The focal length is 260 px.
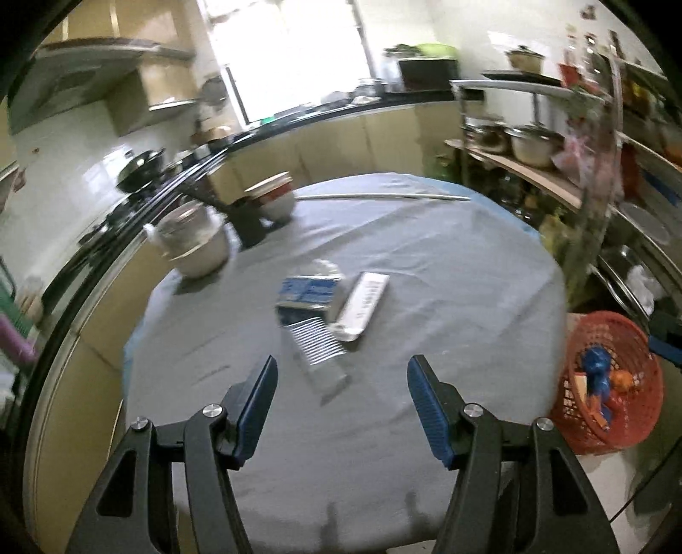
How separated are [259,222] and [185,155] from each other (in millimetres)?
1445

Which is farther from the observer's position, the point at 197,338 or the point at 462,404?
the point at 197,338

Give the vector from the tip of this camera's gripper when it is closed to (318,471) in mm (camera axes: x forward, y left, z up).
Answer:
(89, 22, -147)

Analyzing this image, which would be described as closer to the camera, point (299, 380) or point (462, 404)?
point (462, 404)

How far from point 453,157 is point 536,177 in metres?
0.942

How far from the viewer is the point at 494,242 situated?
1.284 ft

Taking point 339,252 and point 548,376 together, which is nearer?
point 548,376

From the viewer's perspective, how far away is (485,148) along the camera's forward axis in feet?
2.579

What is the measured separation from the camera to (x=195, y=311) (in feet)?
1.523

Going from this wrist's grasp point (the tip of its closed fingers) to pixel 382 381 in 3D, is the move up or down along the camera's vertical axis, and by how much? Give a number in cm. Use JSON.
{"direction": "down", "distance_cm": 6.5}

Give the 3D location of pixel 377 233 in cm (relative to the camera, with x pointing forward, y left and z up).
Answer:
(49.1, -7.0, 11.2)

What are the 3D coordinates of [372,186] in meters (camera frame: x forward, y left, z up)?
(0.668, -0.087, 0.288)

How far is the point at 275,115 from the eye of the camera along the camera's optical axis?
170.6 cm

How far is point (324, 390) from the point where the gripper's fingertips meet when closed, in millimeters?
178

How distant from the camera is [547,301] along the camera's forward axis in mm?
275

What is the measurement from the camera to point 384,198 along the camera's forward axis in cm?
59.9

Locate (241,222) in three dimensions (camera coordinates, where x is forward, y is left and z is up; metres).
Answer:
(0.558, 0.227, 0.161)

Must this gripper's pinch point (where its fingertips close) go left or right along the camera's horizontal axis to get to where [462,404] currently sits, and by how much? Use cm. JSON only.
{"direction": "right", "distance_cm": 4.3}

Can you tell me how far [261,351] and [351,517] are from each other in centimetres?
24.9

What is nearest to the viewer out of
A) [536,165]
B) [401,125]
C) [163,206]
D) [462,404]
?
[462,404]

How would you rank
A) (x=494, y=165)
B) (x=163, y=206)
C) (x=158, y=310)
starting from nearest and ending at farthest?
(x=158, y=310) < (x=163, y=206) < (x=494, y=165)

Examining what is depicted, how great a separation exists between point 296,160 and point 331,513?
5.441ft

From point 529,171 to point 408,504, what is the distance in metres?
0.906

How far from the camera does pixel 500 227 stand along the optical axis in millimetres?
400

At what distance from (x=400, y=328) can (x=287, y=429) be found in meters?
0.185

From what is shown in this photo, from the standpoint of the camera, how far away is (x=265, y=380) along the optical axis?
0.338 feet

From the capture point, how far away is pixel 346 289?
1.312 ft
